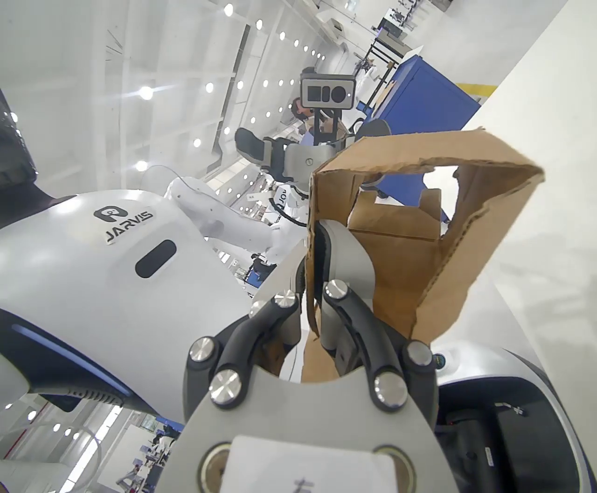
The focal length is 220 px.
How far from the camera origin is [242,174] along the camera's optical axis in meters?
5.882

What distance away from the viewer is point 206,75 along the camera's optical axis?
403.2 cm

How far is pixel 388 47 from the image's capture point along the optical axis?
3.998 meters

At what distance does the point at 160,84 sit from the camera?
3.326m

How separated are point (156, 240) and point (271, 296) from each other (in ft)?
0.906

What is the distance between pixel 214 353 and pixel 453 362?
742mm

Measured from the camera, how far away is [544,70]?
0.419m

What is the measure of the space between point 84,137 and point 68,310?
3958 millimetres

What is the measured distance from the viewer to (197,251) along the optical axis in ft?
1.180

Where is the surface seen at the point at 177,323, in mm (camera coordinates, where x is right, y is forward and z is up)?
(-167, 288, -115)

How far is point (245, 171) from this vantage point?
5.925 metres

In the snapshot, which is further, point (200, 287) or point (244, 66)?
point (244, 66)

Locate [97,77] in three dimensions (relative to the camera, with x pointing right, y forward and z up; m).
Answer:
(-2.588, 2.505, 1.977)

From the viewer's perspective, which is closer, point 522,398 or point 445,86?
point 522,398

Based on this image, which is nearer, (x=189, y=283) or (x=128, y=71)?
(x=189, y=283)

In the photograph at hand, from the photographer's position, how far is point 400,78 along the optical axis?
1165 millimetres

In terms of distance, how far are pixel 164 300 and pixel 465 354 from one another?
71.8 centimetres
